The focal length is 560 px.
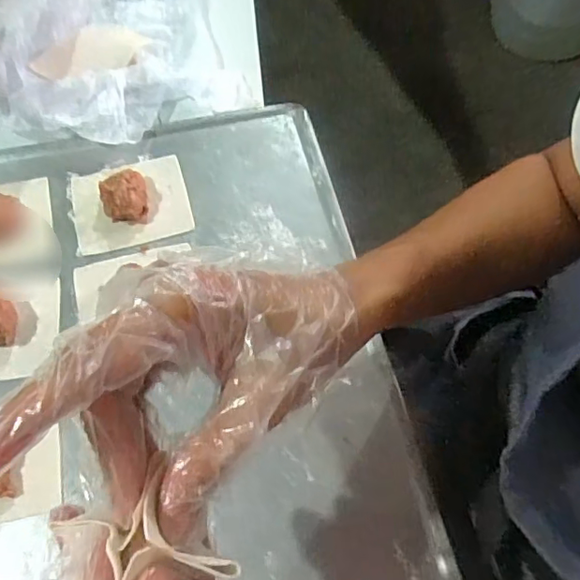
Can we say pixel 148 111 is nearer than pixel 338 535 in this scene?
No

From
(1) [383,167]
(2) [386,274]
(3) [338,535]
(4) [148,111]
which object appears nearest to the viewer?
(2) [386,274]

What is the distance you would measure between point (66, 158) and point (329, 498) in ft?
1.051

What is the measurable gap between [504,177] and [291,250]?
6.92 inches

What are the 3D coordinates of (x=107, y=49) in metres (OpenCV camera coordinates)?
(-0.157, -0.207, 0.471)

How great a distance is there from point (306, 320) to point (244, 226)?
0.223 metres

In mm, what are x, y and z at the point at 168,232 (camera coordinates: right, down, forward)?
(-90, -42, 407)

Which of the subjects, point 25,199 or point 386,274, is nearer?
point 386,274

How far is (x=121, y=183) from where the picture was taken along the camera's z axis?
0.397m

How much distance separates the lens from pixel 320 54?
157.7cm

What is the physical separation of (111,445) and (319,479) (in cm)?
18.3

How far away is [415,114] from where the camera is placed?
1.508m

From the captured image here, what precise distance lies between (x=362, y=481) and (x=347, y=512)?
0.020m

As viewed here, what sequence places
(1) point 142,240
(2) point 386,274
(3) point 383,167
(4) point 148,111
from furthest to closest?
(3) point 383,167, (4) point 148,111, (1) point 142,240, (2) point 386,274

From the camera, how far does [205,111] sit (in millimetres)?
454

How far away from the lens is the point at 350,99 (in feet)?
5.016

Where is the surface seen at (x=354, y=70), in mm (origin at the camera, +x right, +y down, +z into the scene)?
(180, -613, 1564)

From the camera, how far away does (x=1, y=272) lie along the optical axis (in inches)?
14.95

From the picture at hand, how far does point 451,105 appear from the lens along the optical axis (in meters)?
1.498

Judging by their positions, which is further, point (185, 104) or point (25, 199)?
point (185, 104)

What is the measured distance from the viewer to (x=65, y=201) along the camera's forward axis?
1.363 ft

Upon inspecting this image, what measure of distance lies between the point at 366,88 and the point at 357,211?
1.086 feet

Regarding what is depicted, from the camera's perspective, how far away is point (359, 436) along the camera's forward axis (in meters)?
0.343
